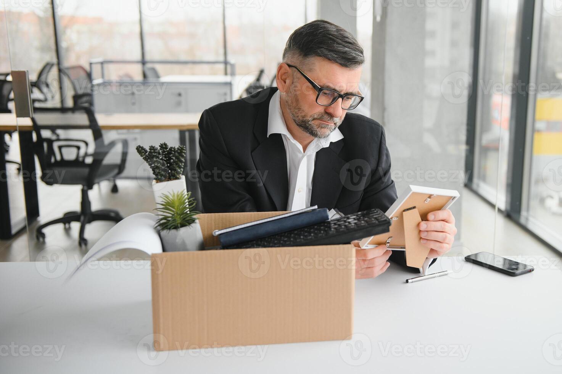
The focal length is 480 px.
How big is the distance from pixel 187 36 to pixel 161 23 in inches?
7.0

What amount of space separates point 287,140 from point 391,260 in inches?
23.2

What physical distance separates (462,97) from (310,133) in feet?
5.89

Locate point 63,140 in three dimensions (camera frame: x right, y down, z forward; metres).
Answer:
(-1.41, -0.30, 3.14)

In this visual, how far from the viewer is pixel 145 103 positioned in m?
3.21

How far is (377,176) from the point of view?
1.60m

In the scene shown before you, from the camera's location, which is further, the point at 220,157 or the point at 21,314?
the point at 220,157

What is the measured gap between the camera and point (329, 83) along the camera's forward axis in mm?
1421

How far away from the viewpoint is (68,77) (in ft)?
9.85

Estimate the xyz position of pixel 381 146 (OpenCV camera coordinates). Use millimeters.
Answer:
(341, -138, 1643)

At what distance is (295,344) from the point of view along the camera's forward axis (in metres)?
0.89

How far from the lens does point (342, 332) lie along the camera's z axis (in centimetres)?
90

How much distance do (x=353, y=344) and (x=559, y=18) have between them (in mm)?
3010

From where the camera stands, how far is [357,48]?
1.46m

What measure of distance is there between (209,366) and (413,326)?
15.9 inches

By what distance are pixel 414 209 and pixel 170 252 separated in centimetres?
52

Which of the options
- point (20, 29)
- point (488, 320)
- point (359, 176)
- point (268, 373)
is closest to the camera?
point (268, 373)

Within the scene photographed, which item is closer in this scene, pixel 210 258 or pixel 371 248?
pixel 210 258

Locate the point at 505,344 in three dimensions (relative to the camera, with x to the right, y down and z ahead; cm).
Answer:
(42, 29, 90)

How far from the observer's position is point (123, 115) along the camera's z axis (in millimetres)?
3170

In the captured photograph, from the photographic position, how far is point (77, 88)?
303cm

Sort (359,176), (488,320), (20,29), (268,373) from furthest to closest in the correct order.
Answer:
(20,29) > (359,176) > (488,320) > (268,373)

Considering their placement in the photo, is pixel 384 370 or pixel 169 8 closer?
pixel 384 370
